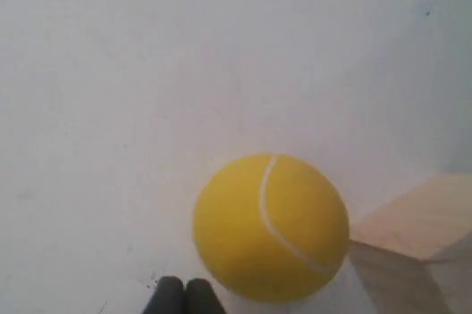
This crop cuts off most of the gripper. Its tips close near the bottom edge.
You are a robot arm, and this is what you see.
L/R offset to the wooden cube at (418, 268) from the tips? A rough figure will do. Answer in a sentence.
Compared with the fingertips, the wooden cube at (418, 268) sits off to the side by 3 inches right.
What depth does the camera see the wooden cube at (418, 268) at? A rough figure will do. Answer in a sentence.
The z-distance from the camera to the wooden cube at (418, 268) is 6 inches.
